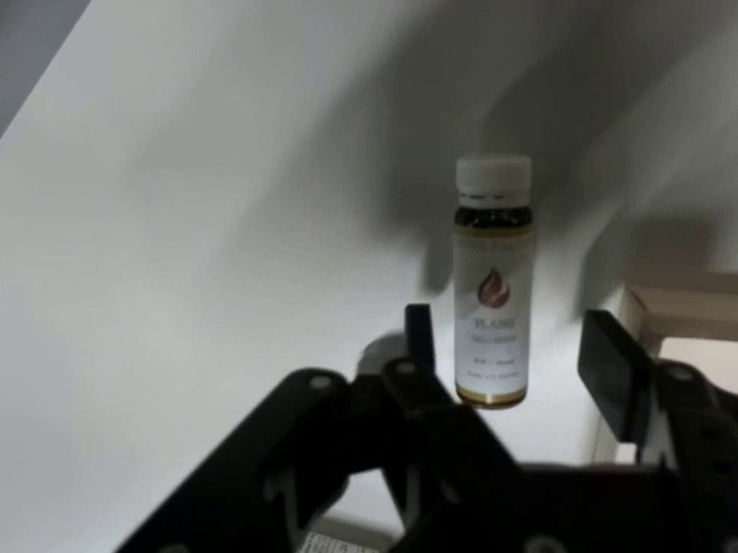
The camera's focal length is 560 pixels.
[request] From the camera's point of view, how much farther is the white counter at [181, 269] than the small bottle at [495, 308]?
[reply] 50 mm
[request] From the camera's point of view, how much farther is the surface at [4, 302] than the surface at [490, 73]?
[reply] 61 mm
[request] From the camera's point of view, how much farther is the surface at [67, 511] than the surface at [663, 467]?
[reply] 162 mm
[request] The surface at [188, 255] is how far from the camera?
[reply] 207 mm
[request] how far is the small bottle at [495, 308] from the surface at [67, 511] in real life
[reply] 216 mm
[request] Depth reading at the surface at [629, 280]?
[reply] 177 mm
